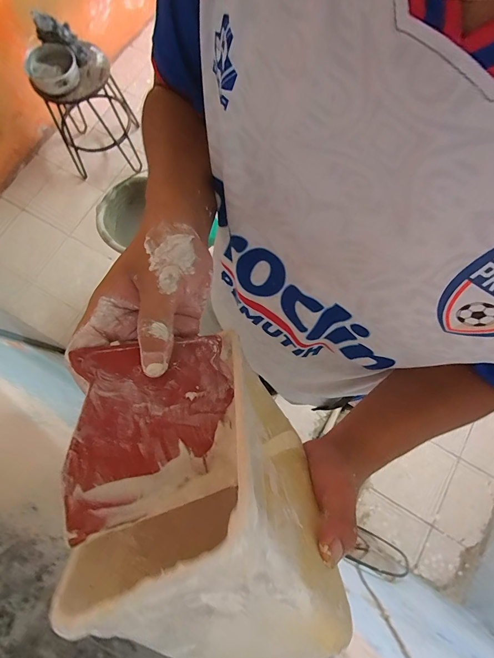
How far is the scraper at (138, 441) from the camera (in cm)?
20.7
